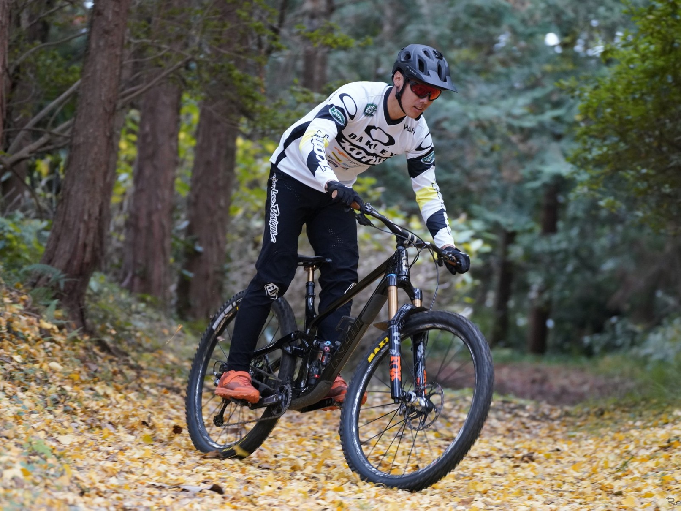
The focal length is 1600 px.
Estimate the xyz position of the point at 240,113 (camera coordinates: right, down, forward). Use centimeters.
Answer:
(-102, -144, 1617)

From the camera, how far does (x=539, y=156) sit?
34292 millimetres

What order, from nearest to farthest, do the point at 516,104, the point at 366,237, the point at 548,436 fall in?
1. the point at 548,436
2. the point at 366,237
3. the point at 516,104

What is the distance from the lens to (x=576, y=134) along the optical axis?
1713 centimetres

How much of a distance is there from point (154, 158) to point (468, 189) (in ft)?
57.2

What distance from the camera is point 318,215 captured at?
31.3 feet

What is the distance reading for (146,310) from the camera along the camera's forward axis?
17.9 meters

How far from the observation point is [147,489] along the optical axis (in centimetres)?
751

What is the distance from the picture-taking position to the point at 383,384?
914 cm

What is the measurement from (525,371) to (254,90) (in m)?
20.1

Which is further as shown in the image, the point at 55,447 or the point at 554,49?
the point at 554,49

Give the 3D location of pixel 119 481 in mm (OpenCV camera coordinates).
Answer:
(-1051, 1074, 7595)

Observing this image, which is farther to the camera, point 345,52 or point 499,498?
point 345,52

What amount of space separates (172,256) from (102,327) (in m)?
7.72

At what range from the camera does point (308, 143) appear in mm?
8531

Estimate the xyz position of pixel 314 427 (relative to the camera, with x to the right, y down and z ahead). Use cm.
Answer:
(-22, 146, 1360)

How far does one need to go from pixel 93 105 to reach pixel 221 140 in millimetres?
7792

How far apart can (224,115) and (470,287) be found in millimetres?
8076

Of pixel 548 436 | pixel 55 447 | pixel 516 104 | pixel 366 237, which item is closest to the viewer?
pixel 55 447

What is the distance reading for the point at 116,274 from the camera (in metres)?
19.8

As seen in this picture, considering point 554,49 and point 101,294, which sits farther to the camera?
point 554,49

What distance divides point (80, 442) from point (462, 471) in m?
3.09

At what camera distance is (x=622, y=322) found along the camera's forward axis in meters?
40.5
